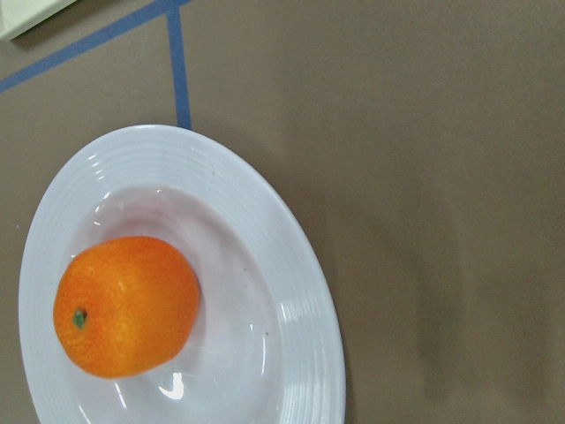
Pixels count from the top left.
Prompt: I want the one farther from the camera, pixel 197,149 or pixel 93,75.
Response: pixel 93,75

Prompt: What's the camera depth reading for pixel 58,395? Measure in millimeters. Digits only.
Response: 256

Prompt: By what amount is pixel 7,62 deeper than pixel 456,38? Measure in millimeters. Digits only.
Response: 161

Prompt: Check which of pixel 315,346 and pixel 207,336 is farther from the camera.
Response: pixel 207,336

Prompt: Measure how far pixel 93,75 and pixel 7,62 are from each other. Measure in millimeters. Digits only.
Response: 110

